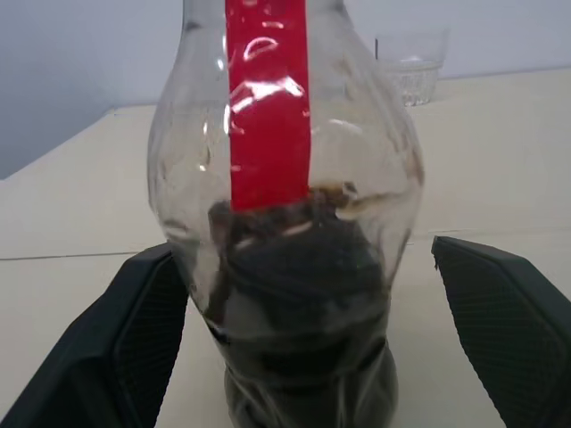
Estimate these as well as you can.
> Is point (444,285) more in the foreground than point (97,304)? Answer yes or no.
no
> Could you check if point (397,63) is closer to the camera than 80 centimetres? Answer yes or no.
yes
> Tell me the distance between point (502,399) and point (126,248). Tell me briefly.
That's roughly 21.6 centimetres.
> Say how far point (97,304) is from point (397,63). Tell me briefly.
It comes to 41.5 centimetres.
